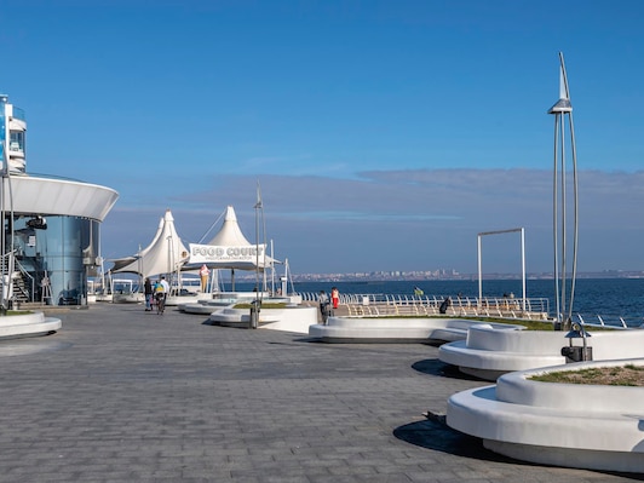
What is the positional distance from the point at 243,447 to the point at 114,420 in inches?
90.1

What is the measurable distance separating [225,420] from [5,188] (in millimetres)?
35845

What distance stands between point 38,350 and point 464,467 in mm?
14510

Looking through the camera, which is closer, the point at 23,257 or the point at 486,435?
the point at 486,435

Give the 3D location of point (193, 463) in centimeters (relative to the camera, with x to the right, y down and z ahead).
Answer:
(-117, 201, 802)

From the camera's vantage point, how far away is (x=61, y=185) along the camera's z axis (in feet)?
148

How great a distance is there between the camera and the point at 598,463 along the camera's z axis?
7511mm

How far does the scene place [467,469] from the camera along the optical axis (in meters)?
7.74

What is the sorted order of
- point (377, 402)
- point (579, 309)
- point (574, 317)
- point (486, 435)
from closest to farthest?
1. point (486, 435)
2. point (377, 402)
3. point (574, 317)
4. point (579, 309)

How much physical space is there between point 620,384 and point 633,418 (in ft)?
2.97

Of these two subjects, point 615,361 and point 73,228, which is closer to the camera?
point 615,361

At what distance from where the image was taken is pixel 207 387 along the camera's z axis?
44.1ft

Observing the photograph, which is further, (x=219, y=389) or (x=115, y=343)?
(x=115, y=343)

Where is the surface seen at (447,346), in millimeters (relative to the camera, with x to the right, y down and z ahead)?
(2186, 1837, 15401)

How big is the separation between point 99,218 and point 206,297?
25.5ft

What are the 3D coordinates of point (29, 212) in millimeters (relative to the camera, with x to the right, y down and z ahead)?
(-14757, -1466, 44542)

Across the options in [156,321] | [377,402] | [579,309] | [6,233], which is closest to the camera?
[377,402]

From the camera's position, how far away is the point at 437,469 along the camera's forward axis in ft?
25.4

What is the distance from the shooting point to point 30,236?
44917 mm

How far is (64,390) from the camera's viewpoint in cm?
1306

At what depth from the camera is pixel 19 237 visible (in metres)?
44.6

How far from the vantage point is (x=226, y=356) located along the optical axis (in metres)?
19.0

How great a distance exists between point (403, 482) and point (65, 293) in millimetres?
40714
